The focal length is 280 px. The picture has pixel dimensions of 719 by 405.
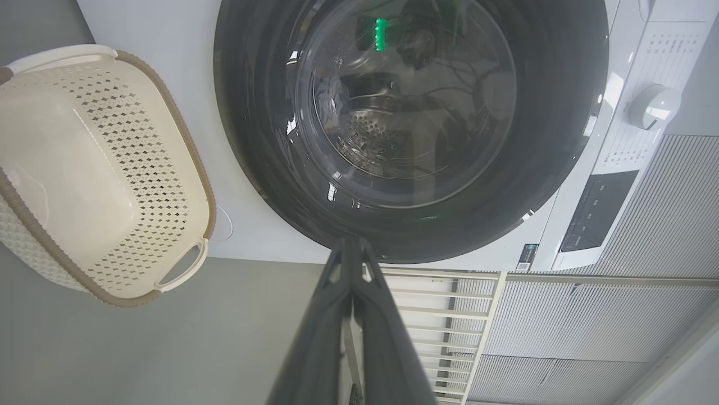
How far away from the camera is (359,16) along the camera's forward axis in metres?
0.322
